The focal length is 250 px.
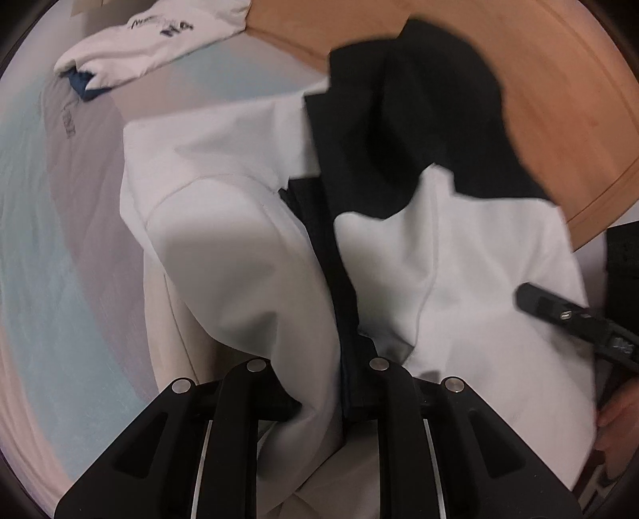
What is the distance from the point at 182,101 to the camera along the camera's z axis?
0.821 ft

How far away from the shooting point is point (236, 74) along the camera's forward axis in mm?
305

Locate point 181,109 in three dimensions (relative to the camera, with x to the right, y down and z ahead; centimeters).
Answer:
(-18.2, -20.6, 24.3)

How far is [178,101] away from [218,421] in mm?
376

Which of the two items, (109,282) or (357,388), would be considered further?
(109,282)

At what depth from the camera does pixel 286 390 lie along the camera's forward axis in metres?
0.071

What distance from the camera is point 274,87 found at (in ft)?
1.042

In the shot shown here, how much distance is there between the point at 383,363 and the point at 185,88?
41.9 cm

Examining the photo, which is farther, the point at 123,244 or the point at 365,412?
the point at 123,244

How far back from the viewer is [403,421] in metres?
0.051

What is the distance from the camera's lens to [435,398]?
0.215 feet

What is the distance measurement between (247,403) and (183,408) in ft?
0.067

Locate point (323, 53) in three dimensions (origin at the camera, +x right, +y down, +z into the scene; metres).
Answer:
(0.013, -0.401, 0.341)

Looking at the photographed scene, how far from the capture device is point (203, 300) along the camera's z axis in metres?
0.080

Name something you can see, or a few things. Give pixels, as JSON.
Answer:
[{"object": "wooden headboard", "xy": [559, 112]}, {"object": "pale blue bed sheet", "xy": [36, 256]}]

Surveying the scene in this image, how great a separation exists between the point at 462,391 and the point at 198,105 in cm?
38.2

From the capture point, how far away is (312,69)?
1.230 ft

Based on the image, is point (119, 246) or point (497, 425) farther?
point (119, 246)
